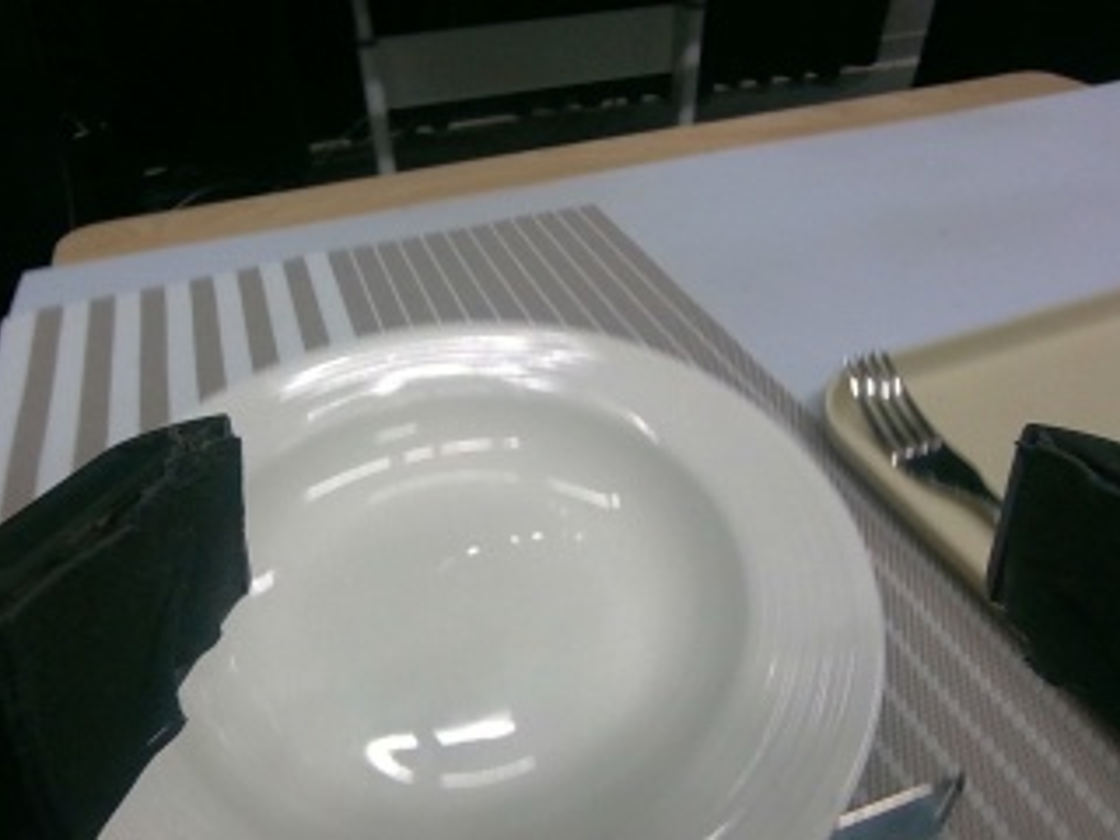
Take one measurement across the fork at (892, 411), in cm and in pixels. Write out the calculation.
True size ≈ 6.7 cm
Opposite edges: (851, 359), (961, 500)
Apparent size = √((961 − 851)² + (500 − 359)²) = 179 px
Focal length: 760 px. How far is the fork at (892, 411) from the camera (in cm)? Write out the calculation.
Distance = focal length × true size ÷ apparent size = 760 × 6.7 ÷ 179 = 28.4 cm
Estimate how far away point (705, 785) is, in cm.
15.9
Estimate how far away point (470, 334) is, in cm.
27.3
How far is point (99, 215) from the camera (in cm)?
128.5
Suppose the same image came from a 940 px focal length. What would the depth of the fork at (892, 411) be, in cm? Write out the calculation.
Distance = focal length × true size ÷ apparent size = 940 × 6.7 ÷ 179 = 35.2 cm
